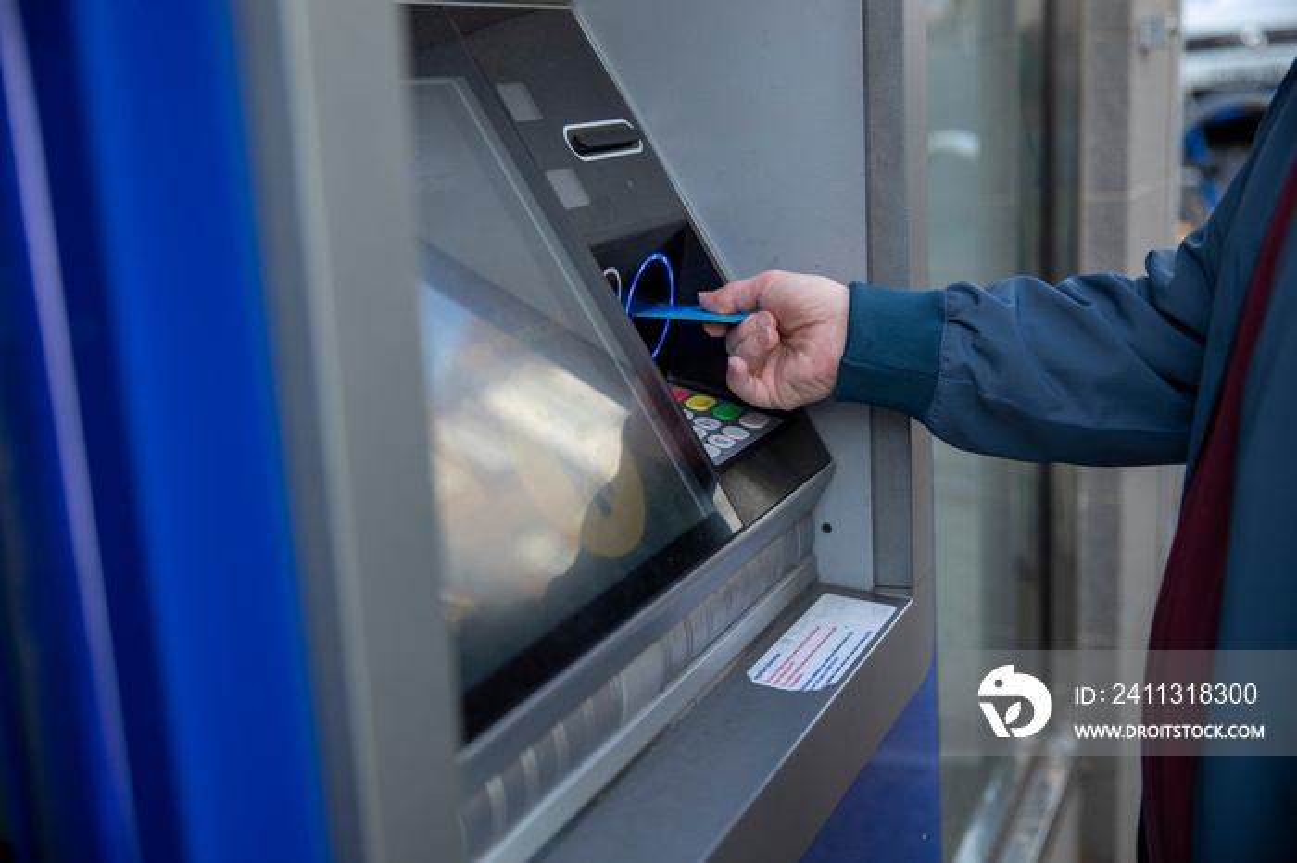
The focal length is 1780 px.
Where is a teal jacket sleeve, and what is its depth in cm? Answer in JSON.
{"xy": [1042, 358], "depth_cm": 119.3}
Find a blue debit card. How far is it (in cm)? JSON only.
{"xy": [690, 313], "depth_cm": 116.9}
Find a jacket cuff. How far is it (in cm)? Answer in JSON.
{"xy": [892, 349], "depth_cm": 116.6}
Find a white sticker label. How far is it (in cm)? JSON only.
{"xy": [821, 645], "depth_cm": 112.7}
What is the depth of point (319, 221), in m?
0.696
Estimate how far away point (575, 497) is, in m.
1.015
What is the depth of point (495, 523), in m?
0.957
